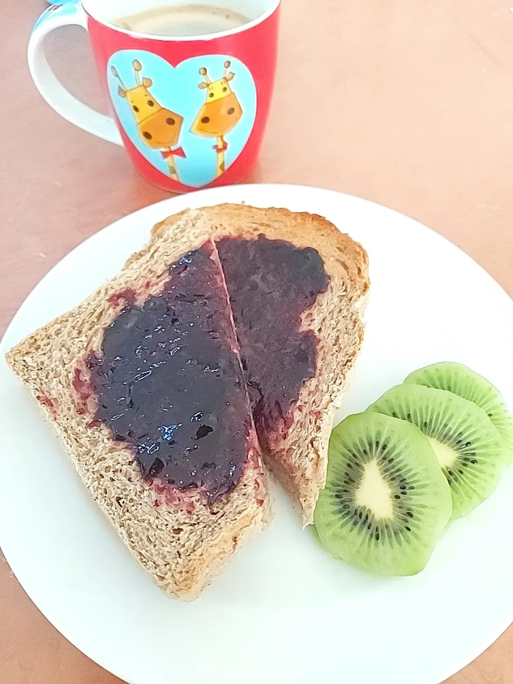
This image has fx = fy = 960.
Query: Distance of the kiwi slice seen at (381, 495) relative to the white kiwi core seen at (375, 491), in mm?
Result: 2 millimetres or so.
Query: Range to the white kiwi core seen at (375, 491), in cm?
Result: The white kiwi core seen at (375, 491) sits about 30.0 centimetres away.
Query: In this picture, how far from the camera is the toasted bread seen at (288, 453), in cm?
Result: Estimated at 30.2 centimetres.
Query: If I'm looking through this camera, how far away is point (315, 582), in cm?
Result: The depth is 29.0 centimetres.
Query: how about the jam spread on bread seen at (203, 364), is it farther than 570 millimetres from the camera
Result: No.
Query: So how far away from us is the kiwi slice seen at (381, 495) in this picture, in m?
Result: Roughly 0.299 metres.
